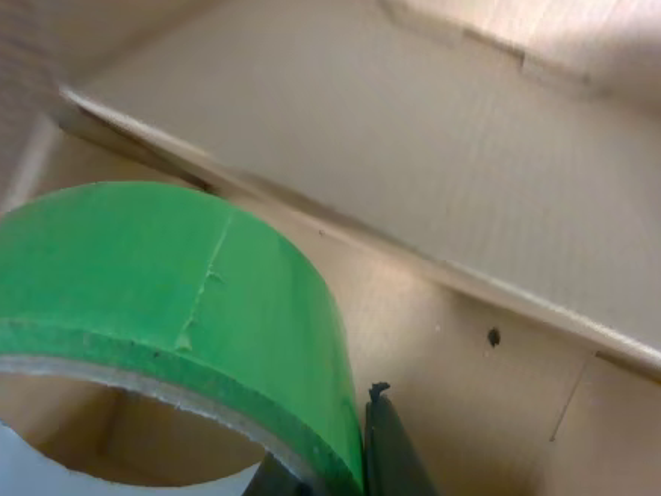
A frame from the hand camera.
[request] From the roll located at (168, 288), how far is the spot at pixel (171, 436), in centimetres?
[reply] Straight line: 17.5 centimetres.
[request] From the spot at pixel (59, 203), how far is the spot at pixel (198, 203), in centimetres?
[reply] Straight line: 2.3 centimetres.
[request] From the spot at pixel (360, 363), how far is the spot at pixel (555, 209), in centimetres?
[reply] Straight line: 11.0 centimetres.
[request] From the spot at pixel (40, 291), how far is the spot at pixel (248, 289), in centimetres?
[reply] Straight line: 2.8 centimetres.
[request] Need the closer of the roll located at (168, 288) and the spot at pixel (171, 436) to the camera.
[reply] The roll located at (168, 288) is nearer the lens.
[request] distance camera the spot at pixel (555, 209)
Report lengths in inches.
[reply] Maybe 5.3 inches.
